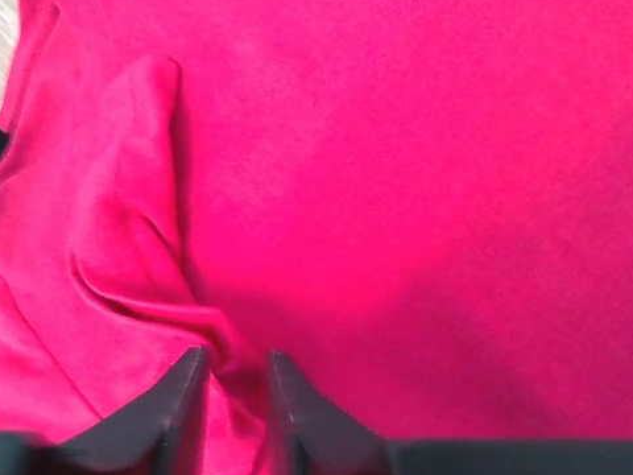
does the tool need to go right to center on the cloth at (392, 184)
yes
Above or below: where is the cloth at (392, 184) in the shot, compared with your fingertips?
above
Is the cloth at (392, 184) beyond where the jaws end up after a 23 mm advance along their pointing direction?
yes
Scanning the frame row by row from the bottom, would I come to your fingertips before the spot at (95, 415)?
no
